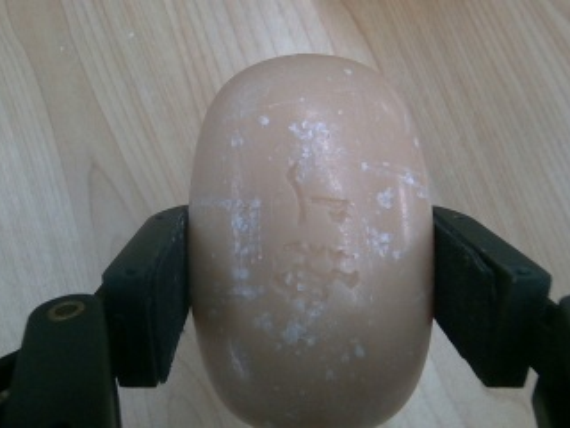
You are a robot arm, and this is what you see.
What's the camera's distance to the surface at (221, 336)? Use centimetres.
7.3 centimetres
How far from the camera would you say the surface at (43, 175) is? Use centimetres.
15.5 centimetres
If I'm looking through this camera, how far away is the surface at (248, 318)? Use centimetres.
7.0 centimetres
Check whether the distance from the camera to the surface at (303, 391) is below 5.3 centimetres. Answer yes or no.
no
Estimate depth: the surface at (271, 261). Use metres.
0.070 metres
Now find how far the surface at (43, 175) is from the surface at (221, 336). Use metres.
0.126 metres
